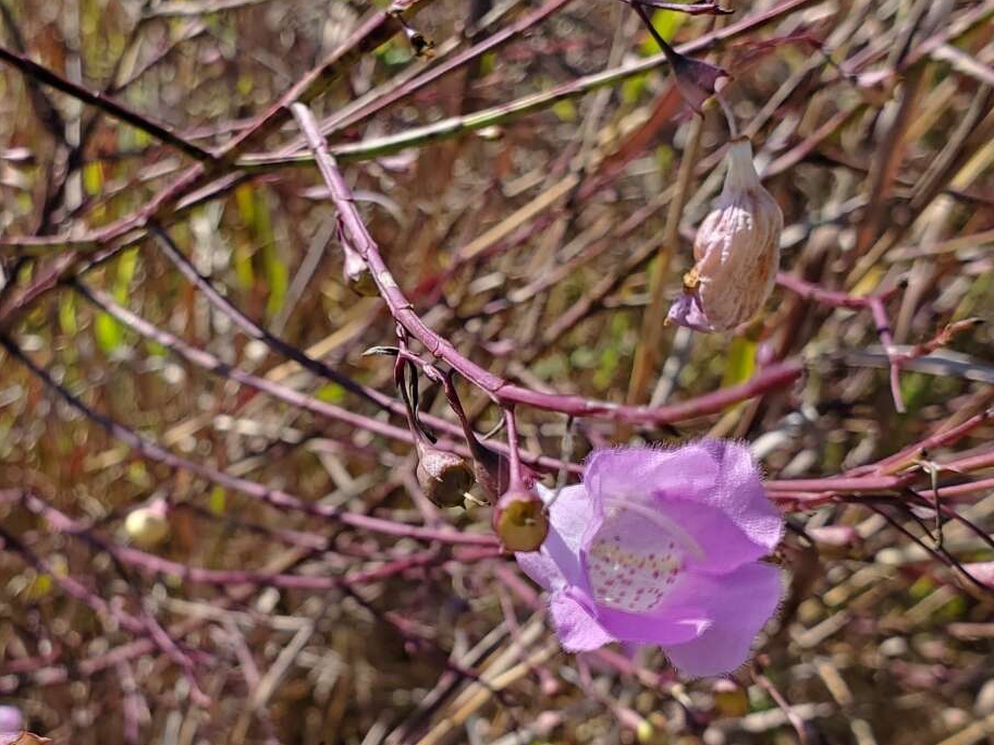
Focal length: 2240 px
> What is the distance between the camera and the hairy flower tube at [663, 554]?
A. 0.223 m B. 0.109 m
A. 0.223 m
> Depth of the spot at [184, 284] minus depth of the spot at [667, 560]?
A. 0.153 m B. 0.273 m C. 0.488 m D. 0.872 m
A. 0.153 m
> Give the depth of the brown seed capsule at [733, 252] relative to the camera.
A. 0.124 m B. 0.386 m C. 0.070 m D. 0.219 m
D. 0.219 m
> Please report the distance between the lens and the flower petal at [729, 620].
A. 0.217 m B. 0.457 m
A. 0.217 m
> I'm wondering how far the hairy flower tube at [663, 554] is from the flower petal at [729, 620].
0.010 m
> dist the spot at [184, 284] to the brown seed capsule at [733, 252]?
A. 0.109 m B. 0.169 m
B. 0.169 m
